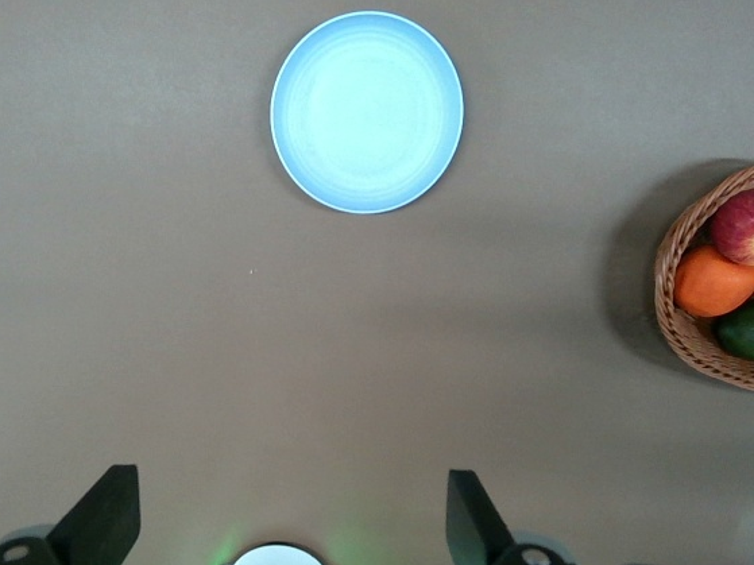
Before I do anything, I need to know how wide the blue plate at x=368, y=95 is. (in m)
Something like 0.197 metres.
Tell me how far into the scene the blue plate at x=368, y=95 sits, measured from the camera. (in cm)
About 54.8 centimetres.
